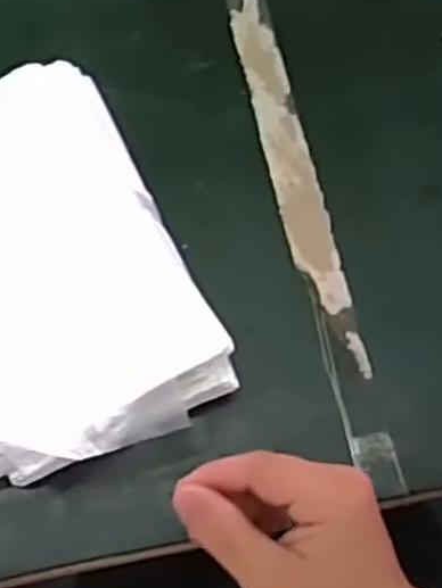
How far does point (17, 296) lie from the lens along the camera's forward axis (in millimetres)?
470

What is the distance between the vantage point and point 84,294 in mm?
474

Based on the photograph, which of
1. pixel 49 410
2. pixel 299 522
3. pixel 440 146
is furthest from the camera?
pixel 440 146

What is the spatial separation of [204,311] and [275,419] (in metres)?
0.077

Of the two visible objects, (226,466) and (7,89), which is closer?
(226,466)

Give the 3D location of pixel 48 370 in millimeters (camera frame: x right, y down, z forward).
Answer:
(-94, 42, 456)

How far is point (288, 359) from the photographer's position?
501 mm

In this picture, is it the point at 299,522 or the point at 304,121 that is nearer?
the point at 299,522

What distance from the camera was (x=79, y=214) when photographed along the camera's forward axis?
48.8 cm

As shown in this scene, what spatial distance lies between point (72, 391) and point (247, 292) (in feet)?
0.411

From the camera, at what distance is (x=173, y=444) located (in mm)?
483

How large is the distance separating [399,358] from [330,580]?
0.545 ft

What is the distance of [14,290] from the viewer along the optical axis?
0.471 m

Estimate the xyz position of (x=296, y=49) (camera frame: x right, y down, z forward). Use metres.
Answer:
(0.049, -0.161, 0.574)

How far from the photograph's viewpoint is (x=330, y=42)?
0.575 meters

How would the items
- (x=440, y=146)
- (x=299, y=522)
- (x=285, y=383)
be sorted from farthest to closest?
(x=440, y=146) → (x=285, y=383) → (x=299, y=522)

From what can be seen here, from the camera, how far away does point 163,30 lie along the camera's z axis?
0.575 meters

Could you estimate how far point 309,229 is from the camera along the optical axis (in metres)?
0.526

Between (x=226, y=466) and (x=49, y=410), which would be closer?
(x=226, y=466)

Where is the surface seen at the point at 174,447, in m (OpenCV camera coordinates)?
(-0.027, 0.088, 0.483)

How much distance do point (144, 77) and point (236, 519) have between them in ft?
1.020

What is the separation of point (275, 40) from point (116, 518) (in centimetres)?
32.5

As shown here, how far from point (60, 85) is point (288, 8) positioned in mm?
169
